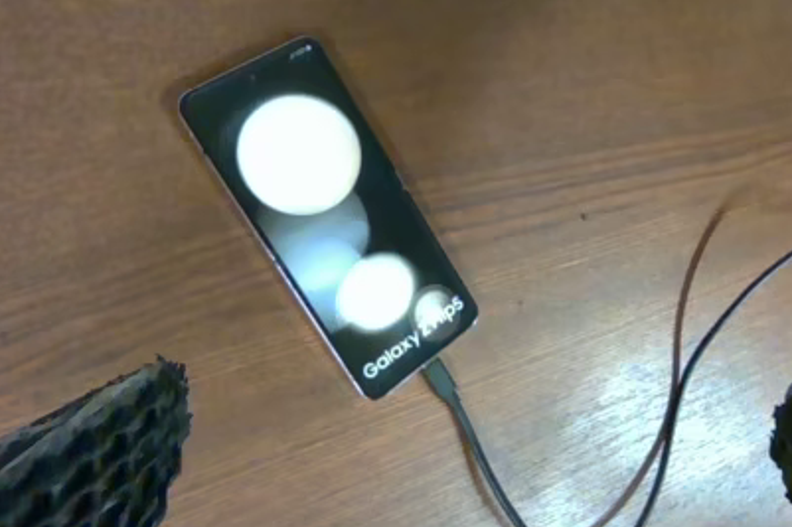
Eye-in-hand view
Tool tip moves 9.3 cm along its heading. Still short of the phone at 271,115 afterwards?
yep
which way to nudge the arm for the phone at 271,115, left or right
left
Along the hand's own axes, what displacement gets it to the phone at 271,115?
10.2 cm to the left, 2.9 cm down, 20.6 cm forward
